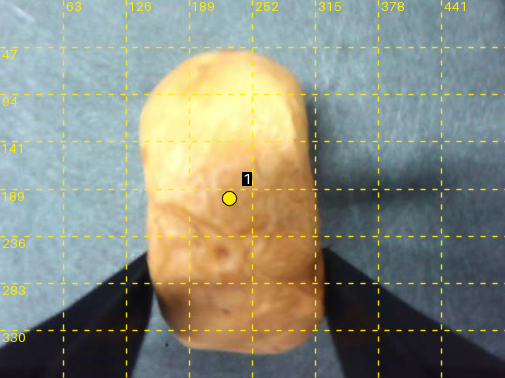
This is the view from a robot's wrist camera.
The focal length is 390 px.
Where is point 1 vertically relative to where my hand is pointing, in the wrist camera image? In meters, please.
up 0.032 meters
